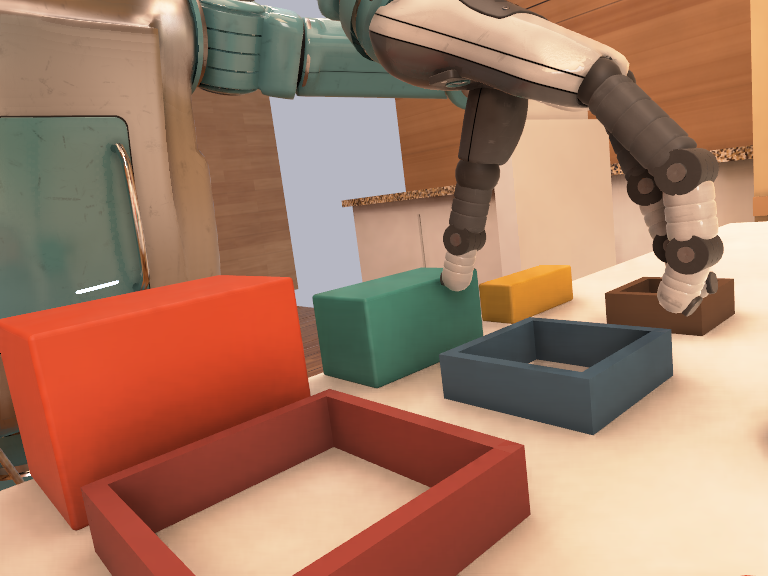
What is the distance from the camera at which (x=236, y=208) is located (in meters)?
5.564

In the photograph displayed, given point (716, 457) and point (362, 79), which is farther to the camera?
point (362, 79)

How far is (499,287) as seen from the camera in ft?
1.253

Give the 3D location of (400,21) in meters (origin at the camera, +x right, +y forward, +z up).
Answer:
(0.007, 0.242, 0.116)

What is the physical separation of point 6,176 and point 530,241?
964 millimetres

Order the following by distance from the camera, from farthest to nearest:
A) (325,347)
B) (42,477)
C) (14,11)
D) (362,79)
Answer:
(362,79) > (14,11) > (325,347) > (42,477)

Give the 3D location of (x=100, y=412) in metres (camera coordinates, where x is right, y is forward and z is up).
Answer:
(-0.096, 0.188, -0.042)

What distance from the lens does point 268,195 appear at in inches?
228.25

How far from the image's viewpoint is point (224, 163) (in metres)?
5.462

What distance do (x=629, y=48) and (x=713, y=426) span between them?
2536mm

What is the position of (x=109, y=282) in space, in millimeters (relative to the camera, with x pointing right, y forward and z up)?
(-256, 517, 5)

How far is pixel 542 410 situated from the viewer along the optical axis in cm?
22.0

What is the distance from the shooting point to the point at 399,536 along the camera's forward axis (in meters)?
0.126

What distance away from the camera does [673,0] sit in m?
2.167

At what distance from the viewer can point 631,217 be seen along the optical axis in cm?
153.6

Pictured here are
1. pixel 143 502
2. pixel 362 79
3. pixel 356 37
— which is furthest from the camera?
pixel 362 79

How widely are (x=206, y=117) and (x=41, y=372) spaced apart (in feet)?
18.507

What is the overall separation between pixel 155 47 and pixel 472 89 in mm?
370

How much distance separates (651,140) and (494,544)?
14.6 cm

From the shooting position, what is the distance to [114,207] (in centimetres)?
51.4

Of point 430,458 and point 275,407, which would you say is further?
point 275,407

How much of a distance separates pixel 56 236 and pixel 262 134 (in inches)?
218.73

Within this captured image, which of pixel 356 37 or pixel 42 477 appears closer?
pixel 42 477
